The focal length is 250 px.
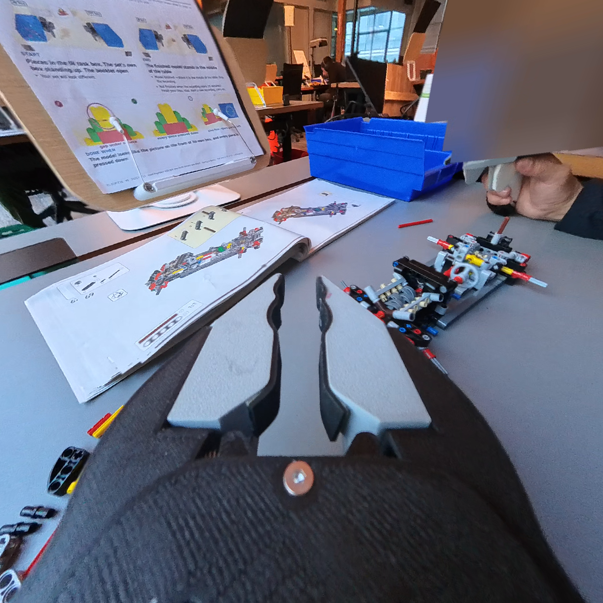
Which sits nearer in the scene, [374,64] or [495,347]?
[495,347]

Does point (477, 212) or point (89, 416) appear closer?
point (89, 416)

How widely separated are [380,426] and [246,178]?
66.8 cm

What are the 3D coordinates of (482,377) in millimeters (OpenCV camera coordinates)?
(143, 60, 200)

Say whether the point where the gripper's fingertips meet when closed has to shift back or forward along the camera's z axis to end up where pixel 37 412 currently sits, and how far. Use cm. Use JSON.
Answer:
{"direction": "forward", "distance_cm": 3.4}

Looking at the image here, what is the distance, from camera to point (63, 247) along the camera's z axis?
1.241 feet

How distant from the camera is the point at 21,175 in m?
1.424

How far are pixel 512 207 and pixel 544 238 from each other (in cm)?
8.4

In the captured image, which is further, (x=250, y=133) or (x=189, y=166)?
(x=250, y=133)

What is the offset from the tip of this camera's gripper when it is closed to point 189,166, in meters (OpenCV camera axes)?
(-0.170, -0.190, 0.233)

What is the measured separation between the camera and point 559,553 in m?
0.125

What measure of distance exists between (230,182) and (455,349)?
1.905 ft

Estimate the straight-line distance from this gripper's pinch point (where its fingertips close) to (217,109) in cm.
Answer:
43.6

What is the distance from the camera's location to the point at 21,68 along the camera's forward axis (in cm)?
27.3

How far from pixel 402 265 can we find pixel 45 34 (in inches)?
18.58

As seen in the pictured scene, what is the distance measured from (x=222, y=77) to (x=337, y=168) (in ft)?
0.862

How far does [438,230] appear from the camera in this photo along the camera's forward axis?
0.389 metres

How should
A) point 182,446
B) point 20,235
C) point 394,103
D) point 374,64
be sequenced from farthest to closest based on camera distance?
point 394,103 > point 374,64 > point 20,235 > point 182,446

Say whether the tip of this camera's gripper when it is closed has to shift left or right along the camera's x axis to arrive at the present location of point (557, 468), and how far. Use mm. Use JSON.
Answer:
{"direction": "right", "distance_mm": 155}

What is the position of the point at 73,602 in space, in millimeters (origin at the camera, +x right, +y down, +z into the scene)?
(-33, 44, 37)

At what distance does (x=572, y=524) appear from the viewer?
13.4 cm

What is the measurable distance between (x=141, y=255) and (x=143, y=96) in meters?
0.225

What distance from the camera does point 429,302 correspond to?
0.221 m

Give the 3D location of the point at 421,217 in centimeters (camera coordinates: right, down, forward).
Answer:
(20.3, -14.1, 42.6)

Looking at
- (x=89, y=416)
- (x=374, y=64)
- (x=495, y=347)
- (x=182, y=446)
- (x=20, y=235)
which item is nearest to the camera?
(x=182, y=446)

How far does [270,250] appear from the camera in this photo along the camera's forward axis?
30.2 centimetres

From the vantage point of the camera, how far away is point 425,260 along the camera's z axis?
33.0 cm
